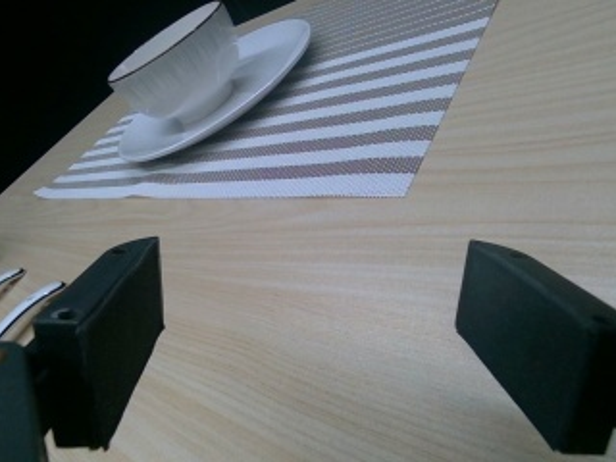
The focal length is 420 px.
[request] Give a pixel on a white bowl, and its distance along the optical axis in cm.
[reply] (x=176, y=66), 29.7 cm
[request] Please tell me the depth of the spot at (x=520, y=87) as seen from the camera.
[reply] About 19.7 cm.
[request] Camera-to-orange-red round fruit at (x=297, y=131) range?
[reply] No orange-red round fruit in view.
